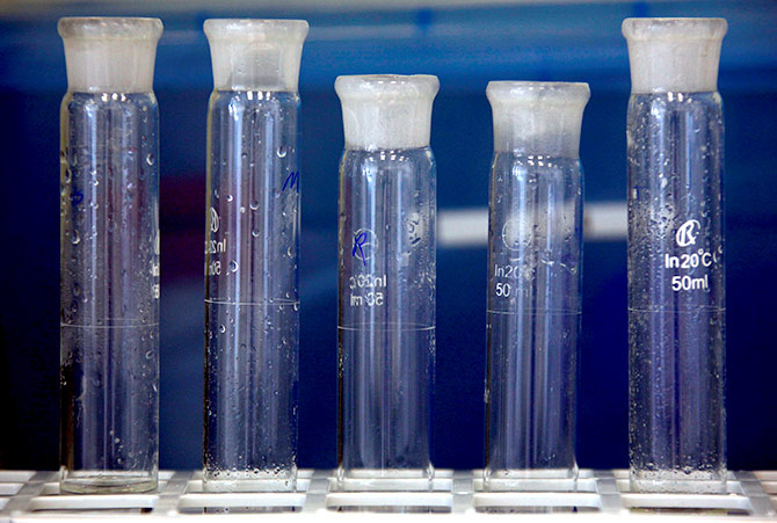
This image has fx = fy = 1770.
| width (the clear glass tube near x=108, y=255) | 34 mm. |
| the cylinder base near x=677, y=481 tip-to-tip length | 35 mm. |
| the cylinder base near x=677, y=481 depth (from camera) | 645 mm. |
